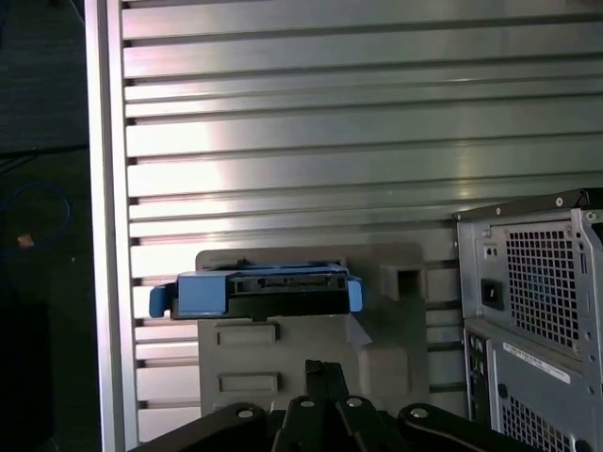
range the spot at (255, 346) to the spot at (109, 169) (metres) = 0.226
distance between the spot at (197, 403) and the spot at (527, 134) (metres) = 0.419
the spot at (181, 154) z-depth (metres) = 0.368
camera-to-spot at (367, 195) distance (metres) = 0.365
the spot at (527, 134) z-depth (metres) = 0.367
distance from camera to the spot at (475, 267) (metres) = 0.348
the spot at (109, 169) z-depth (metres) = 0.369
the spot at (197, 403) depth (metres) = 0.358
